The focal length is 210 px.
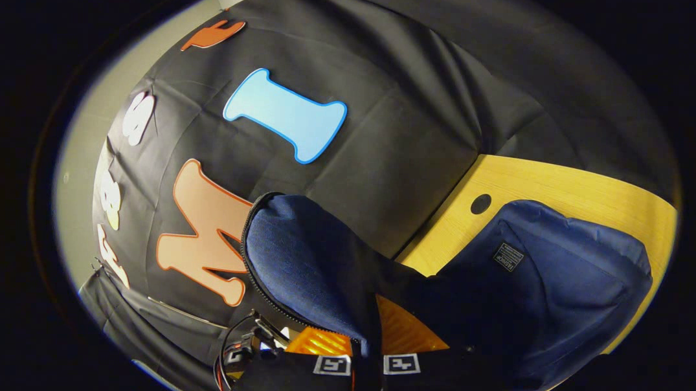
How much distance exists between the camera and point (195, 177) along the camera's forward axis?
16.23 inches

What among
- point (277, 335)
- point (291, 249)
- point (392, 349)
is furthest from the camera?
point (277, 335)

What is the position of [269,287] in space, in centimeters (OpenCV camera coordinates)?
(-4.2, 5.3, 9.1)

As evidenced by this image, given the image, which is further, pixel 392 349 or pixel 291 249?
pixel 291 249

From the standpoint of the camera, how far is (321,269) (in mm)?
98

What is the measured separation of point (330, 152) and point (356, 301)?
1.272 ft

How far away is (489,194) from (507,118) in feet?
0.85

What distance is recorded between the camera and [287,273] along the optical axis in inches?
3.62

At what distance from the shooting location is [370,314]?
94 millimetres

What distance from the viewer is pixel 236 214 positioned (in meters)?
0.44

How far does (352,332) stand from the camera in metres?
0.08

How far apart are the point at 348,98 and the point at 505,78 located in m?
0.41

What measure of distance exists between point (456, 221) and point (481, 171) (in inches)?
7.09

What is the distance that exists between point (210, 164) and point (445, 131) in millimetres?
584

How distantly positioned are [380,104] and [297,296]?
454 mm

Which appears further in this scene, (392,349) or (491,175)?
(491,175)

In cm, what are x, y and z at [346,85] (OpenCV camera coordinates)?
(-1.1, -28.9, 41.4)

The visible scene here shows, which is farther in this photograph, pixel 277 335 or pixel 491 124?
pixel 491 124

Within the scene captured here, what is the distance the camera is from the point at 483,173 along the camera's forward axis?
45.6 cm

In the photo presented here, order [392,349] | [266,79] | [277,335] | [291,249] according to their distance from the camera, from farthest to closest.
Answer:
[266,79], [277,335], [291,249], [392,349]

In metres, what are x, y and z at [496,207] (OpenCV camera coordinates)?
(0.315, 0.023, 0.358)

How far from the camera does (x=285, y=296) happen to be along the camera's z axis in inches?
3.47

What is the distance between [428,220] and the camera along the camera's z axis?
1.759ft
